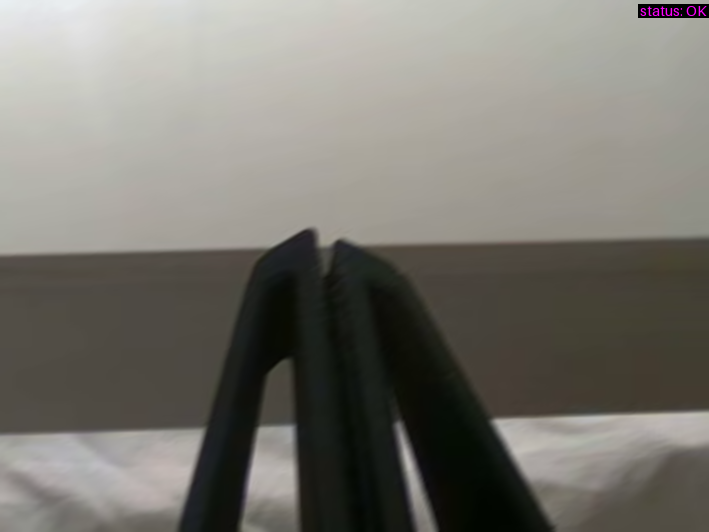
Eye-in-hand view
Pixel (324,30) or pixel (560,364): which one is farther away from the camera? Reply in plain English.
Pixel (324,30), I'd say.
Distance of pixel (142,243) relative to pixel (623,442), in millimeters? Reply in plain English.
425 millimeters
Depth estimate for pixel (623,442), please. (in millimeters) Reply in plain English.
It's roughly 716 millimeters from the lens.
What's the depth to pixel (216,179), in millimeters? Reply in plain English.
I'd say 422 millimeters.
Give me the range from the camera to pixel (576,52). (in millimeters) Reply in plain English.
I'd estimate 517 millimeters.
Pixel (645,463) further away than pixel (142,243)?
yes
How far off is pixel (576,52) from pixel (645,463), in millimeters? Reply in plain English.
Around 303 millimeters, point to point.
